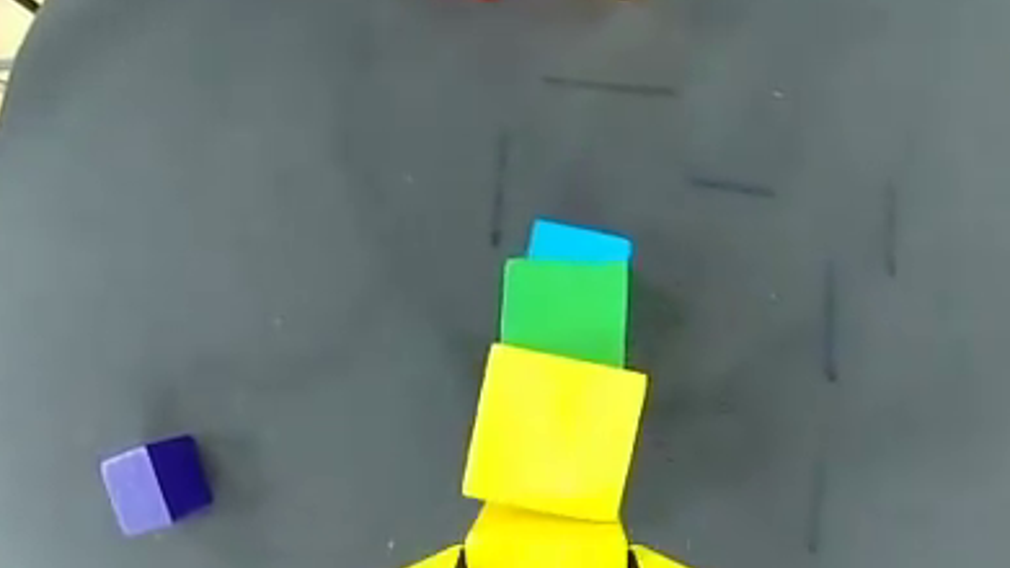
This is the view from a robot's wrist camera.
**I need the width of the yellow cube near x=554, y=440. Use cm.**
3.0 centimetres

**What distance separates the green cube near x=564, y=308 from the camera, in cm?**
Roughly 13.0 centimetres from the viewpoint.

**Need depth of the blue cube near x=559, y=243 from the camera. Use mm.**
The blue cube near x=559, y=243 sits about 160 millimetres away.

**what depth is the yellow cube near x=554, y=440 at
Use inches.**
Close to 4.0 inches.

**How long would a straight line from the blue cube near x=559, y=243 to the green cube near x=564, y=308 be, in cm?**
About 3.7 centimetres apart.

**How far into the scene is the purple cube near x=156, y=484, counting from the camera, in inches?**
Estimated at 5.8 inches.

